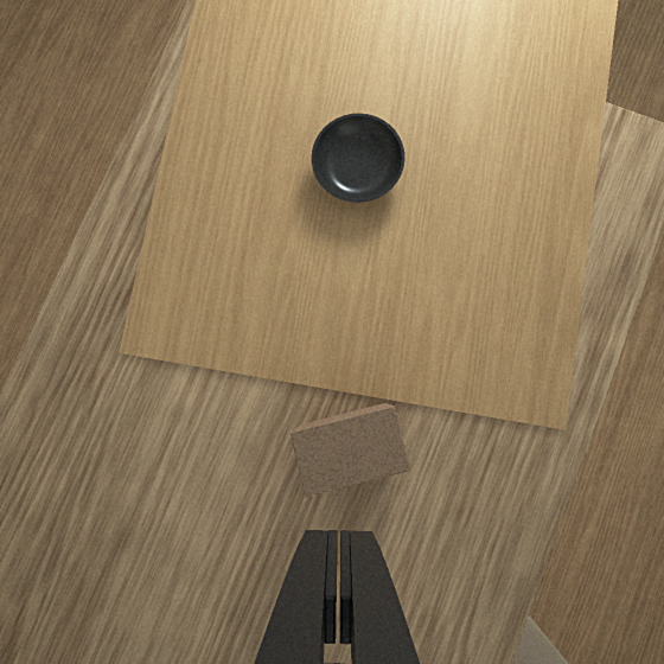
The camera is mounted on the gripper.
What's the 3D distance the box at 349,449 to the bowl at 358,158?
approx. 28.4 cm
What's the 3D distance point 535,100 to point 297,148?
approx. 24.0 cm
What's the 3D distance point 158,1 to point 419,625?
approx. 171.9 cm
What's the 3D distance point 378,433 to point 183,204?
approx. 29.7 cm
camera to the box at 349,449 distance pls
approx. 39.0 cm
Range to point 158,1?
approx. 152.7 cm
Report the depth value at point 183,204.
approx. 51.5 cm
